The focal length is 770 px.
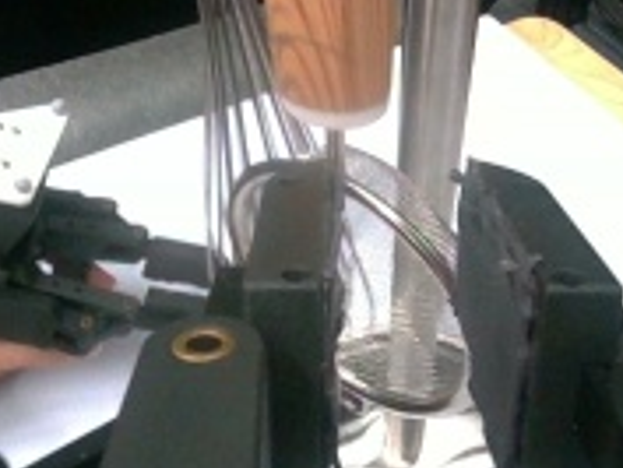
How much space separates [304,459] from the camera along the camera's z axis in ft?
0.26

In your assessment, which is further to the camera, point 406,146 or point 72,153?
point 72,153

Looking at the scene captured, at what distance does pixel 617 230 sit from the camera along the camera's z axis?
0.46 meters

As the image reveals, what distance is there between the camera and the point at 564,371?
0.08 metres

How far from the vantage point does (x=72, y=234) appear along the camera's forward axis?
1.208ft

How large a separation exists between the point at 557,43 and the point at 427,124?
1.514 feet

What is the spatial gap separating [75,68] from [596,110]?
117.1cm

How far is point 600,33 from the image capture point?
1564mm

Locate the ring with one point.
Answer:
(388, 360)

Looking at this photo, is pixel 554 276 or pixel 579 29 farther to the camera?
pixel 579 29

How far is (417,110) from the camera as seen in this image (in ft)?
0.66

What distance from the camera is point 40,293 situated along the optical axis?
1.092ft

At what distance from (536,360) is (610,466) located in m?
0.01

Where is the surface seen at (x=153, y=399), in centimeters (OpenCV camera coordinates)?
(-1.3, 1.3, 6.3)

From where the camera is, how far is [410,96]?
200mm

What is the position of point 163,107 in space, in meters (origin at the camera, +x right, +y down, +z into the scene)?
(-0.271, -0.234, 1.402)

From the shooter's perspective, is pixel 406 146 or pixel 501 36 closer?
pixel 406 146
